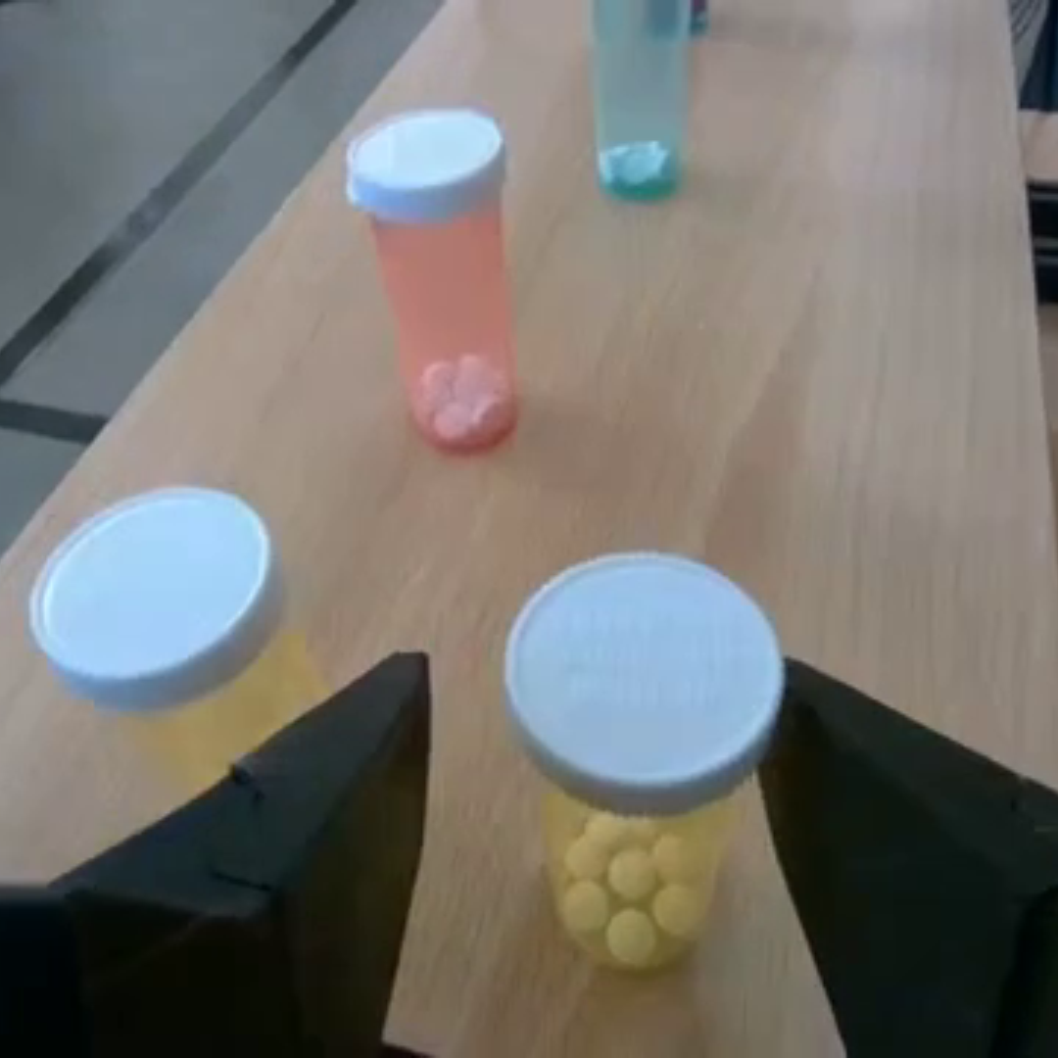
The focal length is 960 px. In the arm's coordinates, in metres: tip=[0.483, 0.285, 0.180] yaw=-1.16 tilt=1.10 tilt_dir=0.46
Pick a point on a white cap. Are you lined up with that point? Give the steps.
White cap: at (642, 674)
Going straight down, the gripper lands at: (611, 703)
Error right in the picture: about 0.003 m
Error up in the picture: about -0.011 m (measured in the arm's xy plane; from this camera angle, the point appears above the landing spot)
Picture right, in the arm's axes = (cos(yaw), sin(yaw)) = (cos(-1.16), sin(-1.16)) = (0.399, -0.917)
Picture up, in the arm's axes = (-sin(yaw), cos(yaw)) = (0.917, 0.399)
Move = error right * picture right + error up * picture up = 0.003 * (0.399, -0.917) + (-0.011) * (0.917, 0.399) = (-0.009, -0.007) m
Target = tip + move = (0.483, 0.285) + (-0.009, -0.007) = (0.474, 0.278) m
Distance to move = sqrt((-0.009)^2 + (-0.007)^2) = 0.011 m
Lined up (within 0.02 m)? 0.011 < 0.02, so yes
